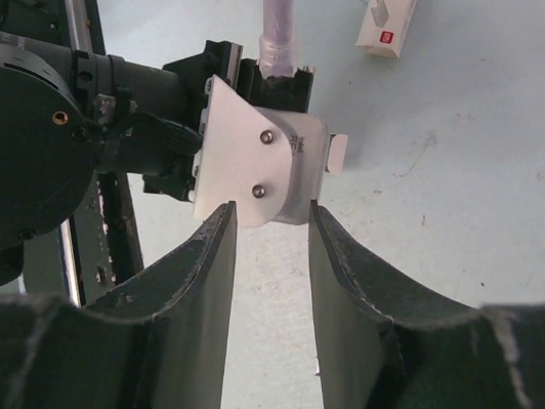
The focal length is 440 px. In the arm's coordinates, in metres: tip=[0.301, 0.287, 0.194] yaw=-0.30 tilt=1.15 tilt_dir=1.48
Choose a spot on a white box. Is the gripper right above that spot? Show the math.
White box: pixel (385, 18)
Going straight down, the gripper lands at: (281, 215)
Gap right in the picture ≈ 0.015 m
Gap up in the picture ≈ 0.153 m
Picture right, in the arm's axes = (cos(yaw), sin(yaw)) = (cos(-0.30), sin(-0.30)) = (0.955, -0.296)
Picture up, in the arm's axes = (-sin(yaw), cos(yaw)) = (0.296, 0.955)
Move = gap right · picture right + gap up · picture up = 0.015 · (0.955, -0.296) + 0.153 · (0.296, 0.955) = (0.060, 0.142) m
New position = tip + move = (0.301, 0.287) + (0.060, 0.142) = (0.361, 0.429) m
Length of the move = √(0.060² + 0.142²) = 0.154 m
Lined up (within 0.02 m)? 0.154 ≥ 0.02, so no
